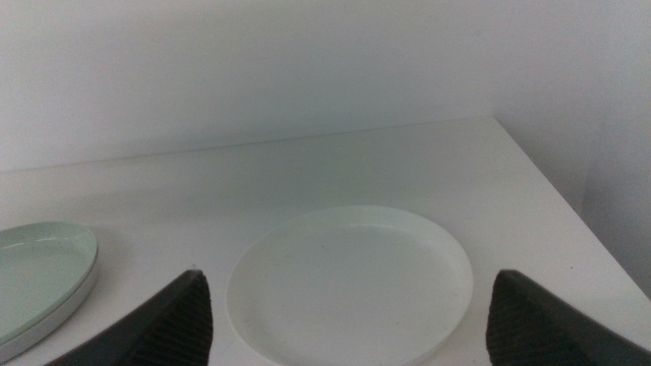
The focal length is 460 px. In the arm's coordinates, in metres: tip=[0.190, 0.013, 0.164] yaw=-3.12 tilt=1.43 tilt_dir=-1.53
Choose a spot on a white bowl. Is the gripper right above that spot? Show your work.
White bowl: at (351, 283)
Going straight down, the gripper lands: below the picture
Offset right in the picture ≈ -0.003 m
Offset up in the picture ≈ 0.194 m
Picture right, in the arm's axes = (cos(yaw), sin(yaw)) = (cos(-3.12), sin(-3.12)) = (-1.000, -0.022)
Picture up, in the arm's axes = (-sin(yaw), cos(yaw)) = (0.022, -1.000)
Move = offset right × picture right + offset up × picture up = -0.003 × (-1.000, -0.022) + 0.194 × (0.022, -1.000) = (0.007, -0.194) m
Goal = tip + move = (0.190, 0.013) + (0.007, -0.194) = (0.197, -0.181) m
Distance to move = √(0.007² + (-0.194)²) = 0.194 m
Lined up (within 0.02 m)? 0.194 ≥ 0.02, so no
